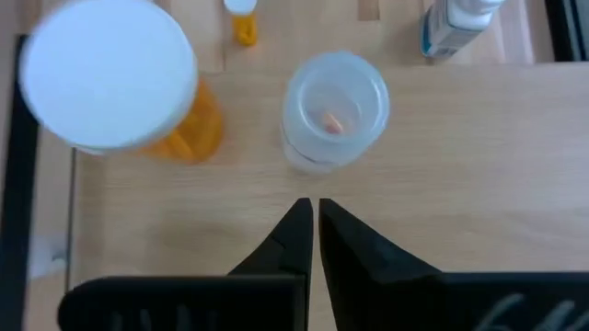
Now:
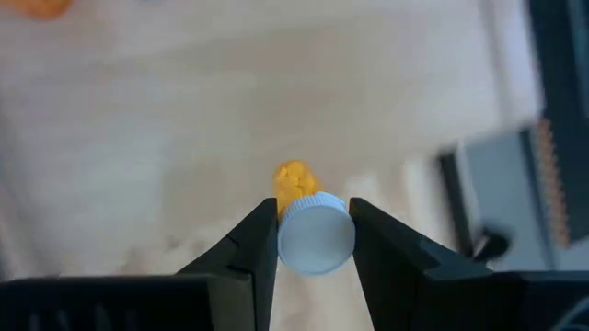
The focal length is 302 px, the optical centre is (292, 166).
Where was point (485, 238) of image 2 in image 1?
out of view
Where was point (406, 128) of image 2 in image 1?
out of view
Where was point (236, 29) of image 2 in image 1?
[410, 201]
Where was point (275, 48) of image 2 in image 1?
[461, 234]
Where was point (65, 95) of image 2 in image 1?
[175, 254]
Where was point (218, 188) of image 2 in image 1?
out of view
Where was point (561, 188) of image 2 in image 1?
out of view
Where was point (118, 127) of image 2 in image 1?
hidden
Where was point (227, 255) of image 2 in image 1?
on the gripper
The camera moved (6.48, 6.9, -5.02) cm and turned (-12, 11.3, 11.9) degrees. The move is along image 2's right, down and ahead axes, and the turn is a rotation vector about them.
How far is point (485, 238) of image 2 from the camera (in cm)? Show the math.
Same point in image 1: out of view, so can't triangulate
Estimated depth ≈ 42.1 cm
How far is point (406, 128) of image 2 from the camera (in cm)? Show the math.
Same point in image 1: out of view, so can't triangulate
Estimated depth ≈ 23.6 cm
